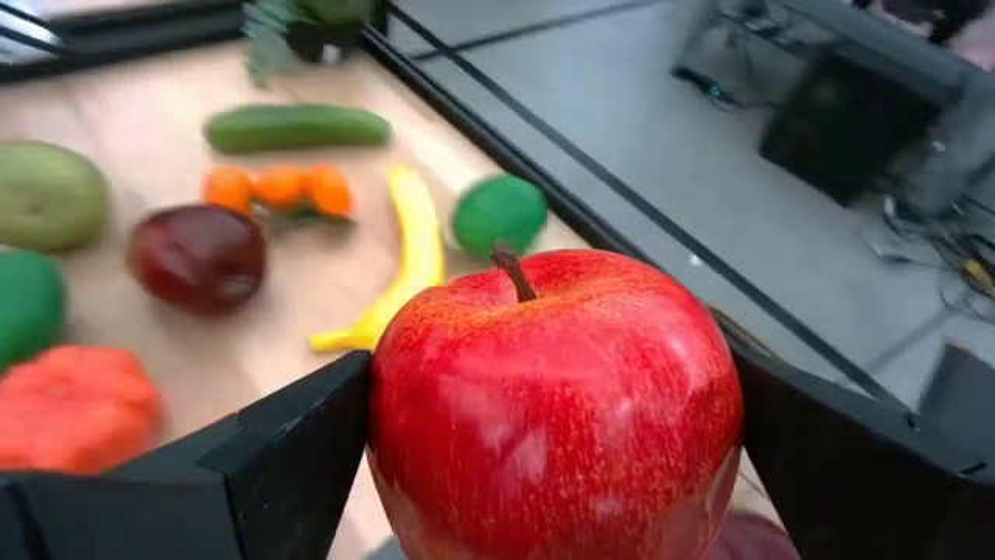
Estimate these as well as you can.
After a horizontal flip (left swapped with right), which half of the image would the dark red apple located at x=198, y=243 be in, left or right?
1) right 2) left
=> 1)
To drag the dark red apple away from the centre of the photo, which way should it be pulled, left or right?
1) left 2) right
=> 1)
A caption banner slides in from one edge of the photo. From which edge, top or bottom, must it come to cover the dark red apple before the cucumber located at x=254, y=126?
1) top 2) bottom
=> 2)
If you cut the picture in two and binned the half without the cucumber, which half, left or right, did you bin?
1) right 2) left
=> 1)
